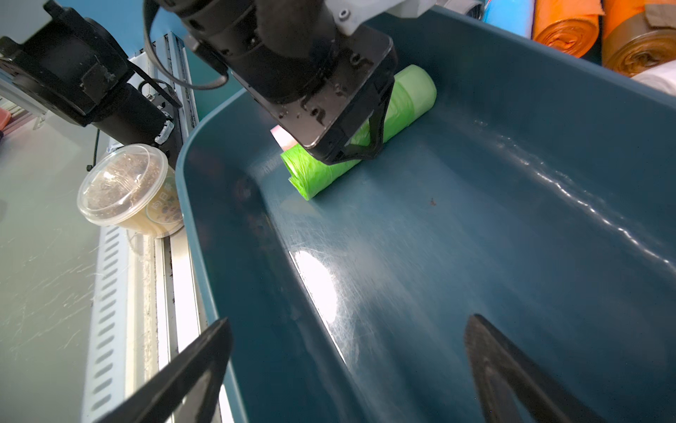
Prompt: If the image were rotated by two quarter turns, would the storage box at (512, 109) sit on the left or right?
Response: left

Prompt: Which side, right or left, should the arm veer to deliberately nudge the storage box at (512, 109)?
Response: right

